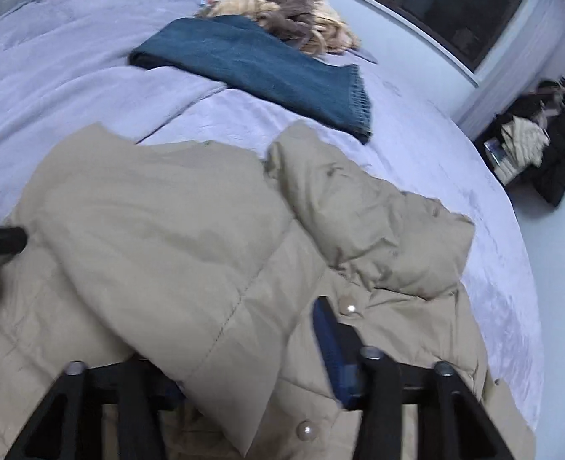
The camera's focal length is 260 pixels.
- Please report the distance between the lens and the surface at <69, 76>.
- 21.4cm
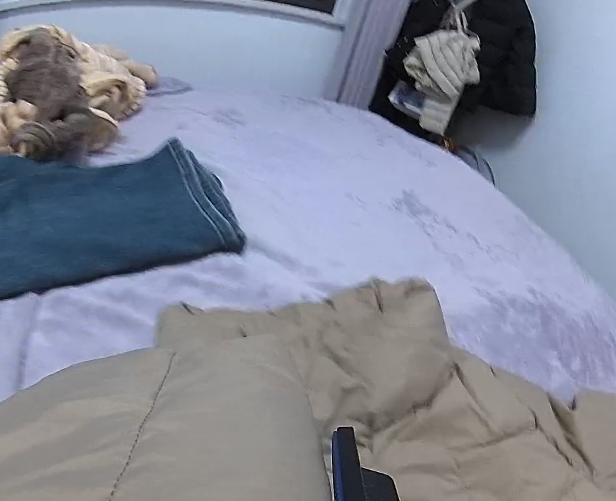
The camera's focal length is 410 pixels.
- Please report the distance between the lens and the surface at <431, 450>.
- 26.4cm
